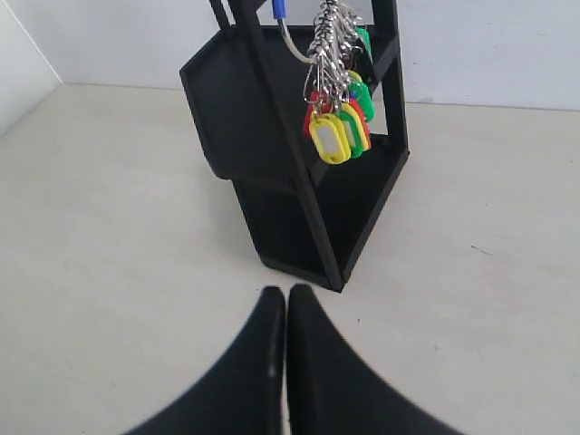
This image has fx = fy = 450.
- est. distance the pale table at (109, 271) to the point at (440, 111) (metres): 0.51
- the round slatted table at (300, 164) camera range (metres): can't see any round slatted table
